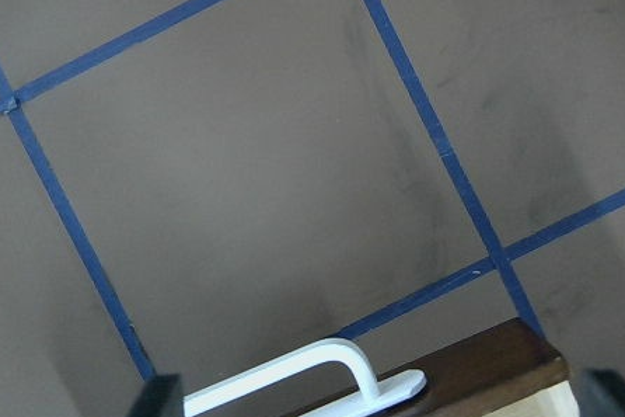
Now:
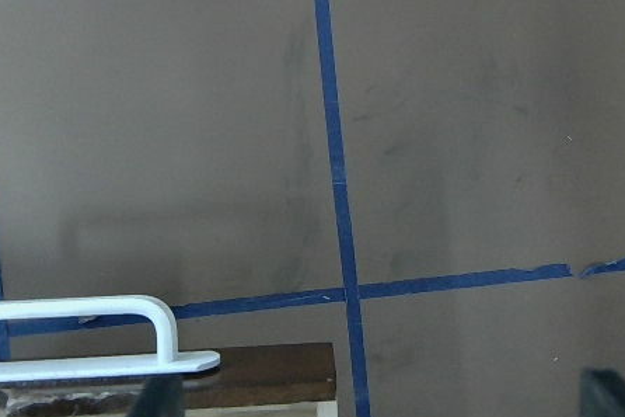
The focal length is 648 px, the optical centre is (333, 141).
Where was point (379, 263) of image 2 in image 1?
[516, 218]
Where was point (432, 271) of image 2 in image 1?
[573, 207]
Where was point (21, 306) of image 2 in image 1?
[209, 395]
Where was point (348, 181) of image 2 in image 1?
[455, 149]
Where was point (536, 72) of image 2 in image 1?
out of view
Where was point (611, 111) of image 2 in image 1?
out of view
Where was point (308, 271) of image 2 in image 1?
[449, 252]
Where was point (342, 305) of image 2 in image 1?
[495, 273]
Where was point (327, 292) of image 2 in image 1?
[475, 267]
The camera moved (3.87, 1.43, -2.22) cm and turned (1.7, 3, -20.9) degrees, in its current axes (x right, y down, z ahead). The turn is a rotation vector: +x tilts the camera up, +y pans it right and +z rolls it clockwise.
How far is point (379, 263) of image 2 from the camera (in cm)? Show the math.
In image 1: (516, 218)
Lens distortion: small
With the camera's turn undone = (516, 218) rotated by (-1.7, -3, 20.9) degrees = (439, 290)
Disparity in x = 439 - 379 = 60 px
Pixels from centre = 439 - 333 = 106 px
Depth = (focal length * move right - pixels from centre * move ahead) / disparity = (648 * 3.87 - 106 * (-2.22)) / 60 = (2507.76 - (-235.32)) / 60 = 2743.08 / 60 = 45.7 cm
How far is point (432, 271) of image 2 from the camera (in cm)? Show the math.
In image 1: (573, 207)
Lens distortion: small
With the camera's turn undone = (573, 207) rotated by (-1.7, -3, 20.9) degrees = (495, 299)
Disparity in x = 495 - 432 = 63 px
Pixels from centre = 495 - 333 = 162 px
Depth = (focal length * move right - pixels from centre * move ahead) / disparity = (648 * 3.87 - 162 * (-2.22)) / 63 = (2507.76 - (-359.64)) / 63 = 2867.4 / 63 = 45.5 cm
